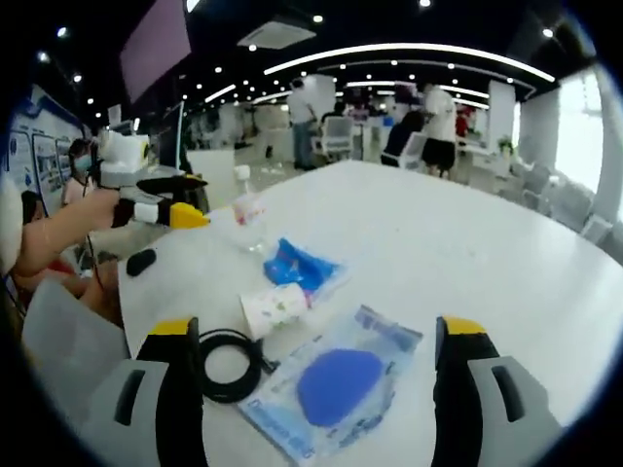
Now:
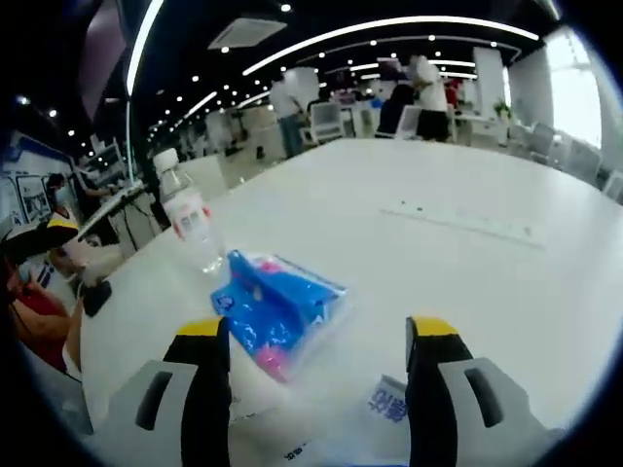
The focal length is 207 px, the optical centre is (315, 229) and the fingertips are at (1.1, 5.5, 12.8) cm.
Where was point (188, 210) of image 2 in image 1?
[253, 209]
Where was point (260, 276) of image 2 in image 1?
[301, 255]
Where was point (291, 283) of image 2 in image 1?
[318, 260]
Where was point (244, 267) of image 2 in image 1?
[291, 248]
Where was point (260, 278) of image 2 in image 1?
[301, 256]
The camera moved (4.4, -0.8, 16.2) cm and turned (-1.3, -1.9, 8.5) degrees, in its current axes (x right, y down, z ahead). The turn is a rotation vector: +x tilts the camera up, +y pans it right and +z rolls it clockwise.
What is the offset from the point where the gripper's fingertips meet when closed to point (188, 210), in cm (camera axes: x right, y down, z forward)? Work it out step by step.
Same point in image 1: (253, 209)
Lens distortion: too large to triangulate
Depth by eye: about 21.7 cm
Right of the camera: about -15.5 cm
Down from the camera: about -2.3 cm
Offset = (right, down, depth) - fingertips = (-15.5, -2.3, 21.7) - (1.1, 5.5, 12.8) = (-16.6, -7.8, 8.9) cm
Between the fingers? no
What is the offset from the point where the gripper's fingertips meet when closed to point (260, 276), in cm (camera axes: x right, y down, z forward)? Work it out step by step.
Same point in image 1: (301, 255)
Lens distortion: small
With the camera's turn undone = (301, 255) rotated by (1.3, 1.9, -8.5) degrees = (312, 251)
Shift in x = 312 - 260 = 52 px
Pixels from centre = 312 - 315 = -3 px
Depth = (focal length * move right - pixels from centre * move ahead) / shift = (207 * 4.4 - (-3) * 16.2) / 52 = (910.8 - (-48.6)) / 52 = 959.4 / 52 = 18.4 cm
Right of the camera: about -5.2 cm
Down from the camera: about 4.4 cm
Offset = (right, down, depth) - fingertips = (-5.2, 4.4, 18.4) - (1.1, 5.5, 12.8) = (-6.3, -1.1, 5.6) cm
Between the fingers? no
